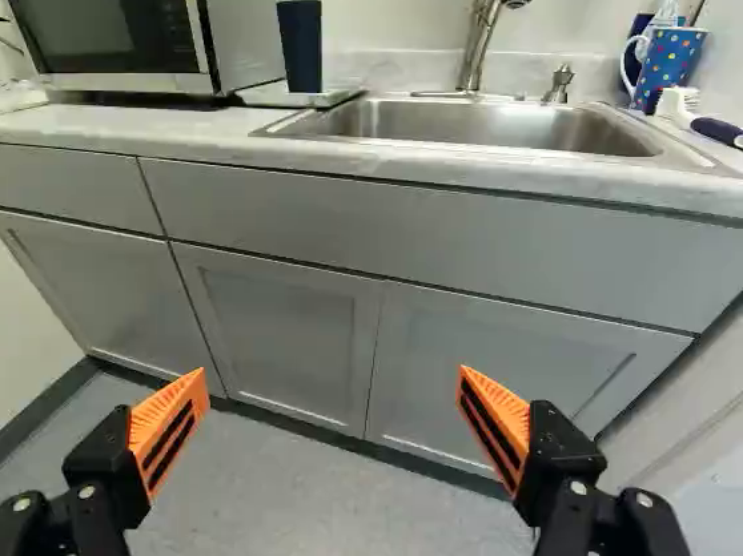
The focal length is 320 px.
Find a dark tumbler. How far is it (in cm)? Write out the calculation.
Position in the image: (300, 16)
Opposite edges: (282, 46), (321, 46)
Size in the image = 321 − 282 = 39 px
Actual size ≈ 7.7 cm
Distance = focal length × actual size ÷ size in the image = 320 × 7.7 ÷ 39 = 63.2 cm
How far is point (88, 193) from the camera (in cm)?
64.9
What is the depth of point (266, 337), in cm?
77.0
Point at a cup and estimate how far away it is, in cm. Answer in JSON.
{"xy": [677, 47], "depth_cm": 55.3}
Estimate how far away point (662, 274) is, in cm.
40.4
